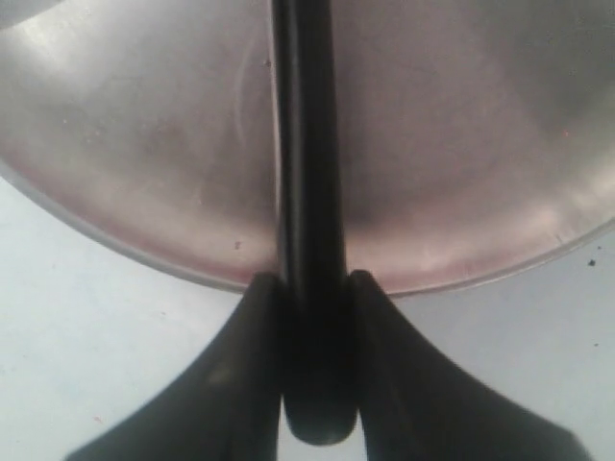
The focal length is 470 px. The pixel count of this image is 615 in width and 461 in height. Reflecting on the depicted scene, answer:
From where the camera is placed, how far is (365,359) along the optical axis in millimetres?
79

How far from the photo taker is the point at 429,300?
0.524 ft

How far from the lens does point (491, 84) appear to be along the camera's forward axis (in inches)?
5.45

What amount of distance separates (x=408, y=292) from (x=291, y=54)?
0.265 ft

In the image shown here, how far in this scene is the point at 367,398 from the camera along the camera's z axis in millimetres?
69

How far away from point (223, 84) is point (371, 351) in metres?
0.090

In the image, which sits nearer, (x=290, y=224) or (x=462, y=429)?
(x=462, y=429)

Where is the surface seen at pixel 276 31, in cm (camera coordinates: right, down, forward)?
(-0.8, -4.9, 13.0)

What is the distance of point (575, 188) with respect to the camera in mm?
143

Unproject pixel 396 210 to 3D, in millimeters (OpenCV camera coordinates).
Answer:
(28, 1, 148)

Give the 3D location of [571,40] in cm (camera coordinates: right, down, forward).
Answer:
(7.5, -4.8, 13.5)

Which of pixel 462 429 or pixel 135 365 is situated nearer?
pixel 462 429

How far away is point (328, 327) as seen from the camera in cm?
9.1

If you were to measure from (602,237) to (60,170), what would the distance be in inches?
6.70

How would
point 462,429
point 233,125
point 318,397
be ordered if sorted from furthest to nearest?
point 233,125 > point 318,397 > point 462,429

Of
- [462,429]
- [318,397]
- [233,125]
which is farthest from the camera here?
[233,125]

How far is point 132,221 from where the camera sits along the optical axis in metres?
0.148

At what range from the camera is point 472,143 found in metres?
0.142

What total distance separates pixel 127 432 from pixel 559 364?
15.1 centimetres

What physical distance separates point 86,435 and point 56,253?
0.071 metres

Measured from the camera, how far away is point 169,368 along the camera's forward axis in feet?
0.555

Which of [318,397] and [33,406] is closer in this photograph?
[318,397]

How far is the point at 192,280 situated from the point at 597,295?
0.437 feet
